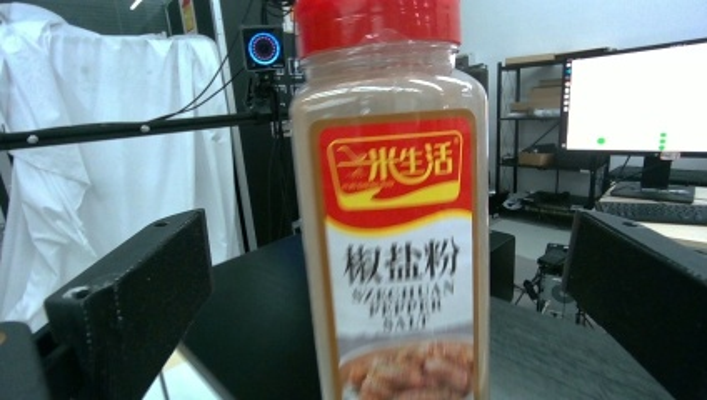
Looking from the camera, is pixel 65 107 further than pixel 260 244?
No

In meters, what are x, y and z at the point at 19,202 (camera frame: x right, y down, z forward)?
(-1.228, 0.012, 1.323)

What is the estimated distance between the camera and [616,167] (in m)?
2.45

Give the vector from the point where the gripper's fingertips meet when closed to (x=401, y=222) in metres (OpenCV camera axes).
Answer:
(0.007, 0.001, 0.009)

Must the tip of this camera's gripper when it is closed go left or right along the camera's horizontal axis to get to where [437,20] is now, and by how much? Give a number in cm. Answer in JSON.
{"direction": "right", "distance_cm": 1.9}

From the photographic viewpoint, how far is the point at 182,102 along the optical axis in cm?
175.8

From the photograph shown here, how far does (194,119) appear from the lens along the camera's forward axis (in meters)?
1.12

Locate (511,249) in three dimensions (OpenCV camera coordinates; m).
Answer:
(0.756, 0.238, 1.729)

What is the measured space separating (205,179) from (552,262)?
1598 millimetres

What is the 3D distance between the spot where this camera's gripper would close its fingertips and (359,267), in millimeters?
23

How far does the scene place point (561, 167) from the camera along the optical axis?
256.8cm

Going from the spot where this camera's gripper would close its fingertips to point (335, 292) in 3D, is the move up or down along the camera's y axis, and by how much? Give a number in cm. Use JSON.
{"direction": "down", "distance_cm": 2.7}

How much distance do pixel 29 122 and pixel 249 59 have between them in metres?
0.92

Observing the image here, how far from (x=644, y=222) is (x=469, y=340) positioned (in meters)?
1.21

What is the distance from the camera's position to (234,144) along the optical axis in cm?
188.5

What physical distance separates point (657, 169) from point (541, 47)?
176.5cm

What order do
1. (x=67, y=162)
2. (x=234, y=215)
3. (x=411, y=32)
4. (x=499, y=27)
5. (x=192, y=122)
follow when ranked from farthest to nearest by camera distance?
1. (x=499, y=27)
2. (x=234, y=215)
3. (x=67, y=162)
4. (x=192, y=122)
5. (x=411, y=32)

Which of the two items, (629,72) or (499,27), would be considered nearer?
(629,72)

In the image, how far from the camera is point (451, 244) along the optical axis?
126mm

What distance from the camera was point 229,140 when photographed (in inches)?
72.61

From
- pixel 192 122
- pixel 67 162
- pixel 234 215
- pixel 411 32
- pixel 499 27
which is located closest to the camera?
pixel 411 32

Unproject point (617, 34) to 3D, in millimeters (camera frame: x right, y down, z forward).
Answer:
(1719, -1074, 2334)

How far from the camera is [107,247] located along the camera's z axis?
1.57 m

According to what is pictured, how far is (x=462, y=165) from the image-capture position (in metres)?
0.12

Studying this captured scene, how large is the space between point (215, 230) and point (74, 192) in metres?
0.61

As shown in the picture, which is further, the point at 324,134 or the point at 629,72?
the point at 629,72

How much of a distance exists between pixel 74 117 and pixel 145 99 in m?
0.29
